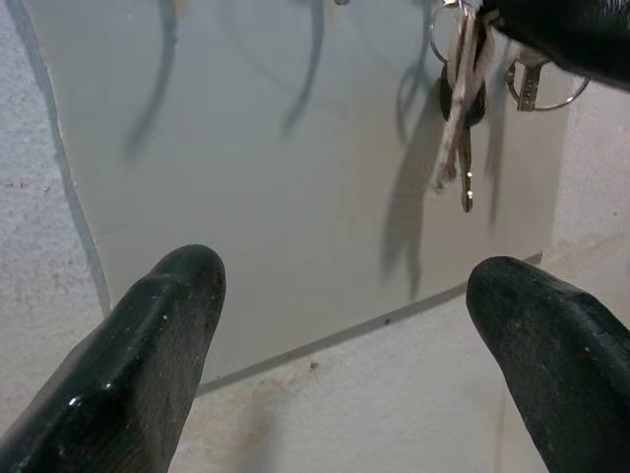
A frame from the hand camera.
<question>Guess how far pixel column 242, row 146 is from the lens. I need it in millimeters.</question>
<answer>Its depth is about 167 mm.</answer>
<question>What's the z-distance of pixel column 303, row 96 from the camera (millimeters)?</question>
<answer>Depth: 174 mm.</answer>
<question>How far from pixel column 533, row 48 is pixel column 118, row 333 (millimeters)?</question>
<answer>It's about 138 mm.</answer>
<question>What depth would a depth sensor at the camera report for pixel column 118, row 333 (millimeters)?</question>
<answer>Around 62 mm.</answer>
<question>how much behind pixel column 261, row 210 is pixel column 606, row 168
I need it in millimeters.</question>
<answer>Close to 148 mm.</answer>
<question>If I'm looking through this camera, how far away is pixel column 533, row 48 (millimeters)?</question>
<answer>I'd estimate 125 mm.</answer>
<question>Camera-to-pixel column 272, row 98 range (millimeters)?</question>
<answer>Close to 168 mm.</answer>
